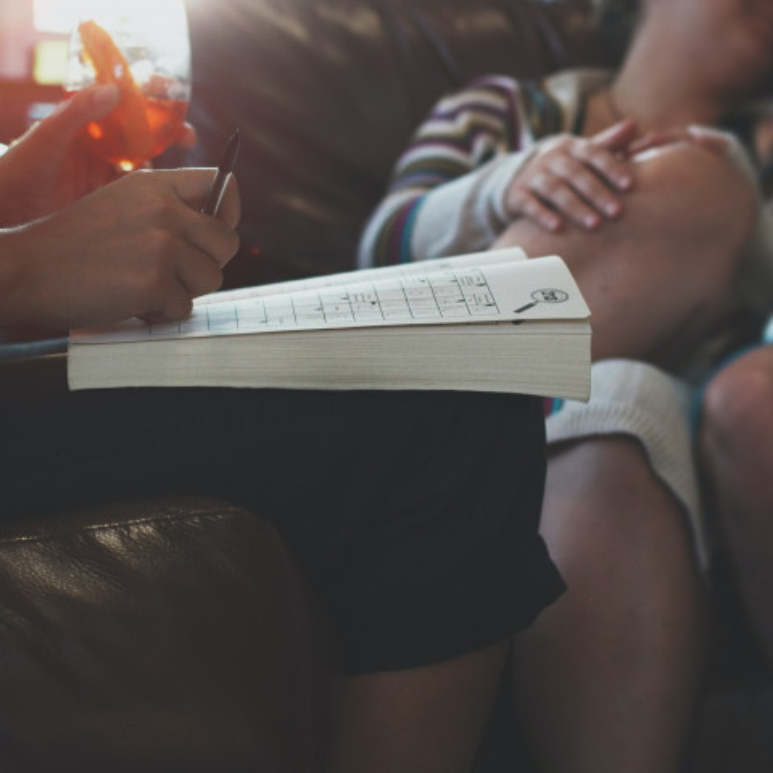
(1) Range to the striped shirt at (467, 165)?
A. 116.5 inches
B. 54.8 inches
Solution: B
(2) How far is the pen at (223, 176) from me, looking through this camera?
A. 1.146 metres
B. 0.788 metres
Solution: B
